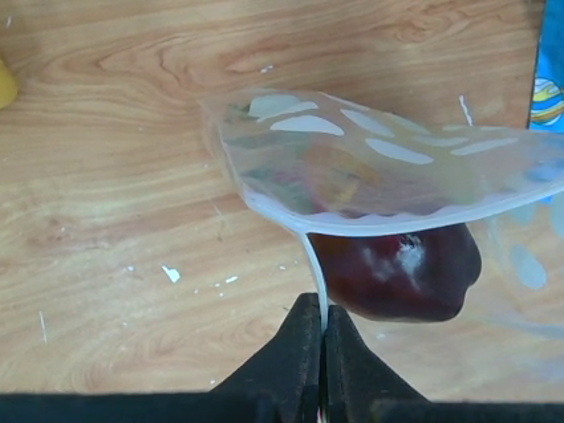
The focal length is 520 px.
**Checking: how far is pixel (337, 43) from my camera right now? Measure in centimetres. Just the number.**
38.0

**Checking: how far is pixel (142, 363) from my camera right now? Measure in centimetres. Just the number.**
37.6

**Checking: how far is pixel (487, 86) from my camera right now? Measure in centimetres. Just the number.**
39.8

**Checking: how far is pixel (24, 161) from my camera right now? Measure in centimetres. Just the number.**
35.7

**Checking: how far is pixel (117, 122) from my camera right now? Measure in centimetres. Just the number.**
36.4

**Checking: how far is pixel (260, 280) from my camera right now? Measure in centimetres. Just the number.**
38.4

